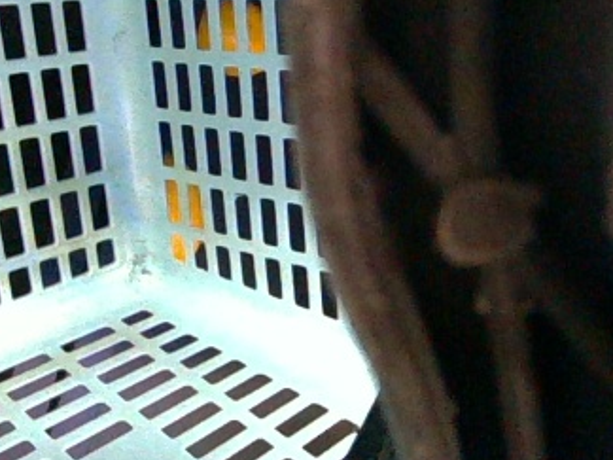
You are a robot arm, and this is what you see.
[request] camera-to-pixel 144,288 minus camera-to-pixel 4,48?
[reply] 0.056 m
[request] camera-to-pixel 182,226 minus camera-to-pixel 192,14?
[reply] 0.050 m
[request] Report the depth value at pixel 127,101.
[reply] 0.341 m
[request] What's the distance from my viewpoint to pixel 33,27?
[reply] 0.312 m
